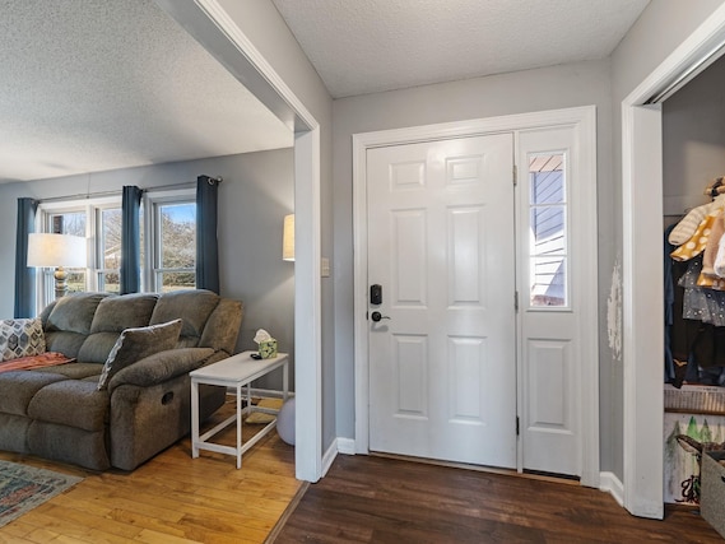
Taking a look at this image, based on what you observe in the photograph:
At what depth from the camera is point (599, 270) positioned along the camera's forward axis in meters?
1.59

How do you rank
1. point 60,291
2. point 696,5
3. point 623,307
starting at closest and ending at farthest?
point 696,5 < point 623,307 < point 60,291

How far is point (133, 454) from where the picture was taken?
72.1 inches

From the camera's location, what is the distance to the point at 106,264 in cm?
383

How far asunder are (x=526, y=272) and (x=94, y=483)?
2748mm

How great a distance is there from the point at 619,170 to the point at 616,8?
0.72 m

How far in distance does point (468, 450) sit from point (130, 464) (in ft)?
6.55

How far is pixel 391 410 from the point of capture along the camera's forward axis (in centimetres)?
193

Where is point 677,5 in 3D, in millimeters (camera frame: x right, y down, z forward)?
(1240, -1046, 1118)

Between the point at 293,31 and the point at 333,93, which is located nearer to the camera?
the point at 293,31

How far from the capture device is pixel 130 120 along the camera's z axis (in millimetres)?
2498

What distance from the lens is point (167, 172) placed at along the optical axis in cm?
339

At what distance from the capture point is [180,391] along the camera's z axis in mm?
2156

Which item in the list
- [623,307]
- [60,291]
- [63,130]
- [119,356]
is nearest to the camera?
[623,307]

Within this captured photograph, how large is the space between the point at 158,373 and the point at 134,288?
6.38 ft

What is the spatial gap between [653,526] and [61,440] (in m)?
3.19

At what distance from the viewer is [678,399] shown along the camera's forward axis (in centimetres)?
144

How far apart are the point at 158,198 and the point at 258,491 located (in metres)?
3.17

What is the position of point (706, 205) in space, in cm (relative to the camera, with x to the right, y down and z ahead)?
(160, -31, 132)

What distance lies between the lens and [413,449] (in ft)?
6.22

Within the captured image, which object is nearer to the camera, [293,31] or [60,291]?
[293,31]

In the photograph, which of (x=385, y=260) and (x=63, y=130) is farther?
(x=63, y=130)

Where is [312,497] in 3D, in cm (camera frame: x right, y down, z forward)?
(-25, 119, 161)
